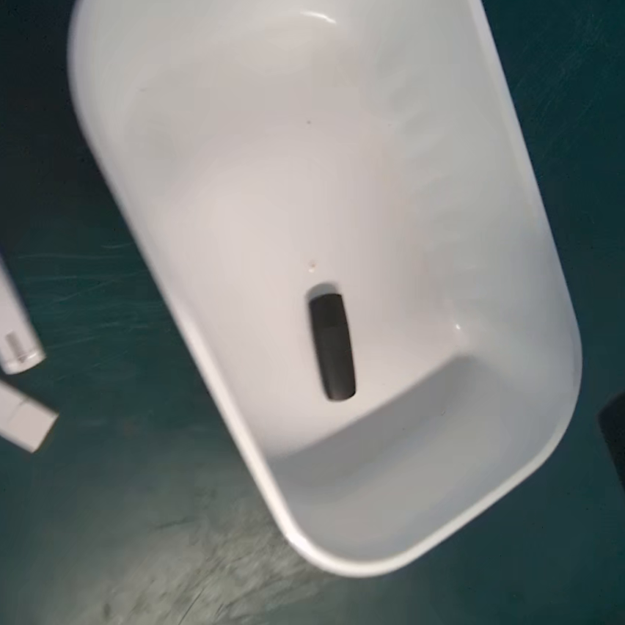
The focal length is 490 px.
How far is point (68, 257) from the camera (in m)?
0.226
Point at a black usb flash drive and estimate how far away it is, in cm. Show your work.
Pixel: (332, 345)
Opposite edges: (321, 285), (343, 401)
Size in pixels = sqrt((343 - 321)^2 + (401 - 285)^2) = 118 px
Physical size ≈ 6.0 cm
Depth = focal length * physical size / size in pixels = 490 * 6.0 / 118 = 24.9 cm
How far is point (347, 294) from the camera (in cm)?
26.3
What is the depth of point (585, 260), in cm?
30.5
